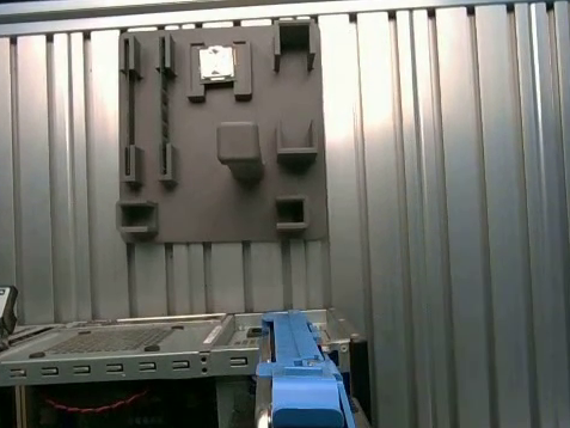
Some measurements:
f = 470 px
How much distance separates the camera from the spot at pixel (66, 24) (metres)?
0.492 meters

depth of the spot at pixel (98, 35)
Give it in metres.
0.493 meters

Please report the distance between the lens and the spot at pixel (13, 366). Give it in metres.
0.298 meters

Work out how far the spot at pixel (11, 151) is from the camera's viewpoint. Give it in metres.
0.484 meters

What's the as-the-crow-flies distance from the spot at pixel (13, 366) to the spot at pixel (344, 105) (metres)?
0.373 meters

